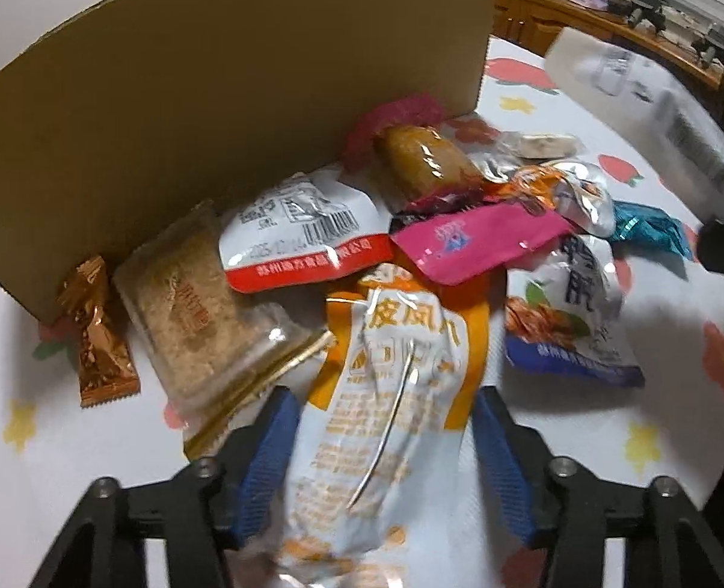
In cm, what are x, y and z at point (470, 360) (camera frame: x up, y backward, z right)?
(-2.2, -11.7, 3.6)

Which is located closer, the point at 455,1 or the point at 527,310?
the point at 527,310

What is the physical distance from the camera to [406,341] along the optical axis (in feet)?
0.38

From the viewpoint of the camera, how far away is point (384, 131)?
17.8cm

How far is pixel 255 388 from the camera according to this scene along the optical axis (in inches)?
4.53

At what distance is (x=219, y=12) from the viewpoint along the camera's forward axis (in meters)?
0.11

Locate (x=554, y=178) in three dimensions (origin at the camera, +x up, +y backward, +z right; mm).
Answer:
(56, -154, 91)

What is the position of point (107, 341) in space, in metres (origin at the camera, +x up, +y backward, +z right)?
(-0.020, -0.136, -0.115)

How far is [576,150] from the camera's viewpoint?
0.695 feet

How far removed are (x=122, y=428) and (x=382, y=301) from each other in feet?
0.41

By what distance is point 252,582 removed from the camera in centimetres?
8.8

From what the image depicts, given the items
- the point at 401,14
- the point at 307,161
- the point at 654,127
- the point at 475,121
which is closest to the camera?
the point at 654,127

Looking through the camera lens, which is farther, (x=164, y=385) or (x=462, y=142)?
(x=462, y=142)

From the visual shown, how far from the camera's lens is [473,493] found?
0.10m

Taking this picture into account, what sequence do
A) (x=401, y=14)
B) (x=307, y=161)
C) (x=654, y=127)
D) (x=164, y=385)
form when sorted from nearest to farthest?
(x=654, y=127)
(x=164, y=385)
(x=401, y=14)
(x=307, y=161)

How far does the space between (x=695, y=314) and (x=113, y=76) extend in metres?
0.30

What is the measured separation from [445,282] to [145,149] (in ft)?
0.48

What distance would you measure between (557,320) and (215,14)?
0.603 ft

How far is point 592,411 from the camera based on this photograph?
122mm

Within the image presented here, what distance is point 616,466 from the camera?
10.7 centimetres

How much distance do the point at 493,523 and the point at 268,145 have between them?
0.20 m

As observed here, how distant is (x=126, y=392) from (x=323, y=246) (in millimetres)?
110

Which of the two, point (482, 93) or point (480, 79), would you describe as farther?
point (482, 93)
